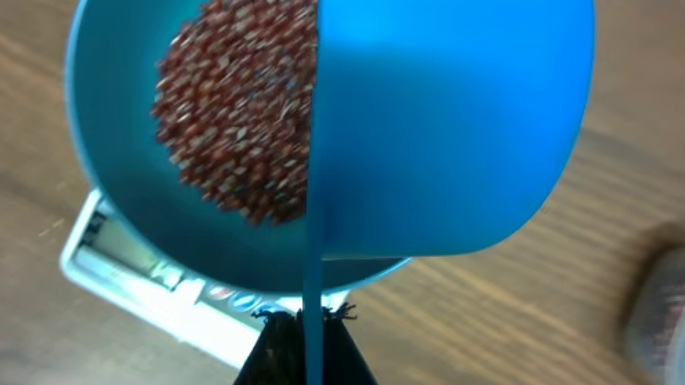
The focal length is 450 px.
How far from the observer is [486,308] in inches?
11.06

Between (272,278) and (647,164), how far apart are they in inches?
9.71

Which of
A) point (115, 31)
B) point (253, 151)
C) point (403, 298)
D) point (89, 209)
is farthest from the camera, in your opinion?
point (403, 298)

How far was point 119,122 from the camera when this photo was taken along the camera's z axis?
0.184 metres

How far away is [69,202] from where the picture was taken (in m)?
0.256

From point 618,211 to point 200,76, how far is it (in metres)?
0.259

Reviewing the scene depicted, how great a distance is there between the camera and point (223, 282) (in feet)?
0.550

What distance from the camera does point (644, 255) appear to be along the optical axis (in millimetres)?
288

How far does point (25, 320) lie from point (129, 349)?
0.064 m

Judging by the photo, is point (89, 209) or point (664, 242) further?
point (664, 242)

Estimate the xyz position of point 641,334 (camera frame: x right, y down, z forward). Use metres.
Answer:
(0.171, 0.081, 0.269)

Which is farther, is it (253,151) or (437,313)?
(437,313)

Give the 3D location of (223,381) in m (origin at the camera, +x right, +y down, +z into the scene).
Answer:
(-0.072, 0.113, 0.268)

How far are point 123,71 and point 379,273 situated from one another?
0.452 ft

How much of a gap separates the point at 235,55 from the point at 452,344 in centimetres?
20.9

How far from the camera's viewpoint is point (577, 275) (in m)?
0.285

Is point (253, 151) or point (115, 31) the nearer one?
point (115, 31)

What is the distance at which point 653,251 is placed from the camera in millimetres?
289

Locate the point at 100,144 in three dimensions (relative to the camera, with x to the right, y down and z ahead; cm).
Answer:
(-9.5, -1.9, 17.0)

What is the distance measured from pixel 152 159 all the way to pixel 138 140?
0.035ft

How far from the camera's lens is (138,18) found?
0.607ft

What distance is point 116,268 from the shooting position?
244 millimetres

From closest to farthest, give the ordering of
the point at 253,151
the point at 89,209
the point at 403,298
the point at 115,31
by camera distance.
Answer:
the point at 115,31 < the point at 253,151 < the point at 89,209 < the point at 403,298
